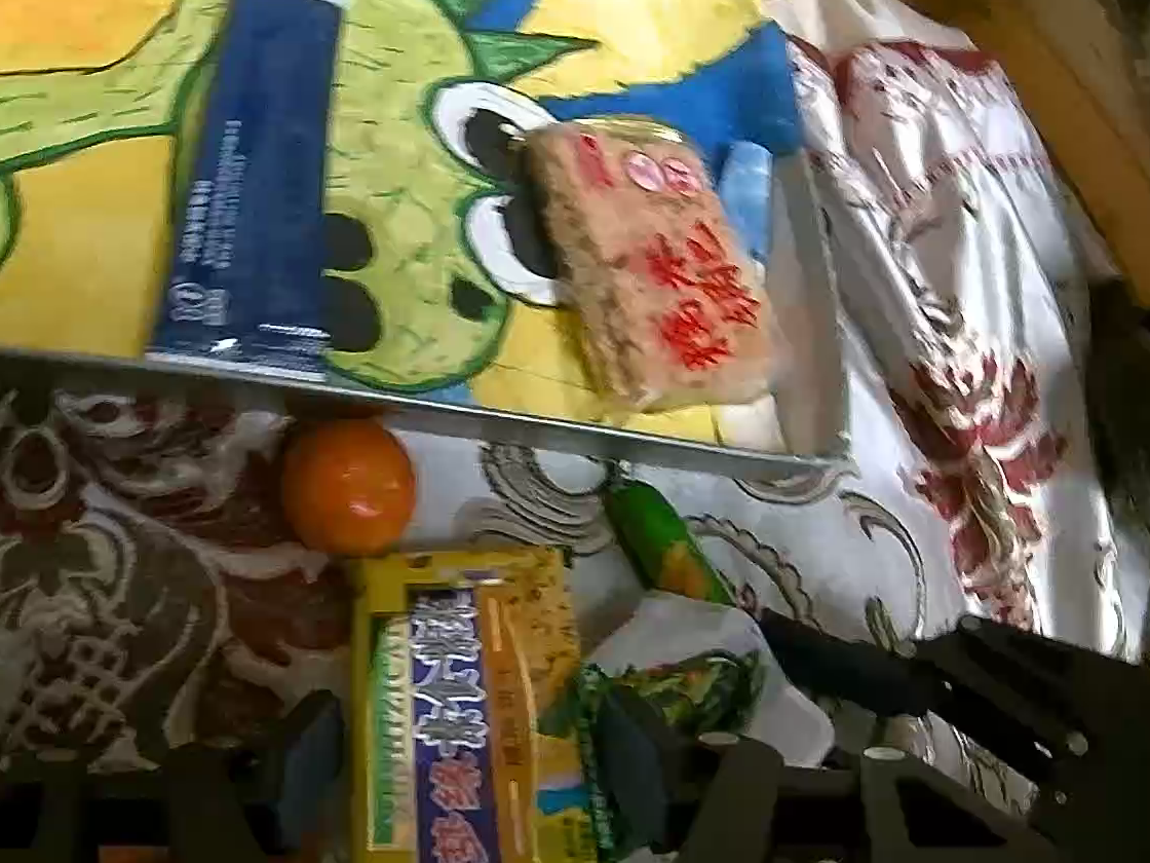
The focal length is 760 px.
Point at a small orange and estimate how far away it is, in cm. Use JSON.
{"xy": [348, 474], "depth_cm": 17.6}
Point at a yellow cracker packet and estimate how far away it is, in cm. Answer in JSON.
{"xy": [473, 817], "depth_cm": 13.5}
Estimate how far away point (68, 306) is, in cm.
16.5
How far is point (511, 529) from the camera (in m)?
0.212
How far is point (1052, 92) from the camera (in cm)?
35.9
